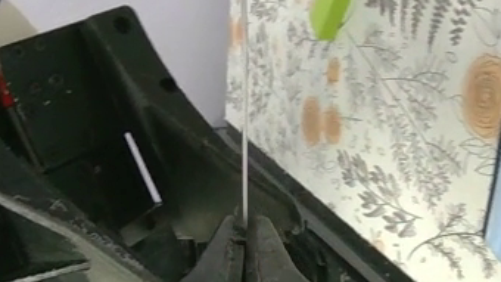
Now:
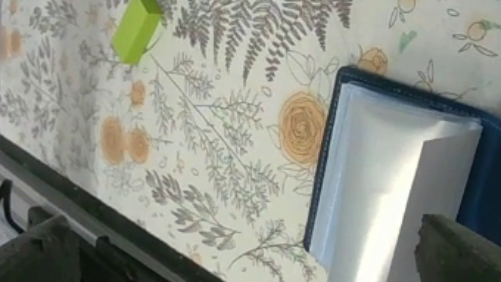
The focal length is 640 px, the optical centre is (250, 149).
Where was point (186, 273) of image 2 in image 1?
[373, 261]
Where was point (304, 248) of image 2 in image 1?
[484, 238]
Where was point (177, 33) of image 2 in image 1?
[369, 2]
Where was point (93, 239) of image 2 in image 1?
[297, 222]
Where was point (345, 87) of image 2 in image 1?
out of view
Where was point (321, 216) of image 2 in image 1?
out of view
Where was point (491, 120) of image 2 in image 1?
out of view
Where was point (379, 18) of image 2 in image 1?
out of view
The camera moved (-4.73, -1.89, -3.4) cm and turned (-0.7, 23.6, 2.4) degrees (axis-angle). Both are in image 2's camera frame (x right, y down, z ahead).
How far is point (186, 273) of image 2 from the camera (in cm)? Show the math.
Match in image 1: (373, 261)
Lens distortion: small
With the camera's turn undone = (373, 261) rotated by (0.7, -23.6, -2.4) degrees = (110, 254)
Shift in x = 110 − 186 = -76 px
Pixels from centre = 110 − 250 = -140 px
Depth = (focal length × move right − pixels from centre × move ahead) ÷ shift = (640 × (-4.73) − (-140) × (-3.4)) ÷ (-76) = (-3027.2 − 476) ÷ (-76) = -3503.2 ÷ (-76) = 46.1 cm
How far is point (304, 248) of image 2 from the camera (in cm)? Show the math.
Match in image 1: (484, 238)
Lens distortion: small
With the camera's turn undone = (484, 238) rotated by (0.7, -23.6, -2.4) degrees = (214, 221)
Shift in x = 214 − 304 = -90 px
Pixels from centre = 214 − 250 = -36 px
Depth = (focal length × move right − pixels from centre × move ahead) ÷ shift = (640 × (-4.73) − (-36) × (-3.4)) ÷ (-90) = (-3027.2 − 122.4) ÷ (-90) = -3149.6 ÷ (-90) = 35.0 cm
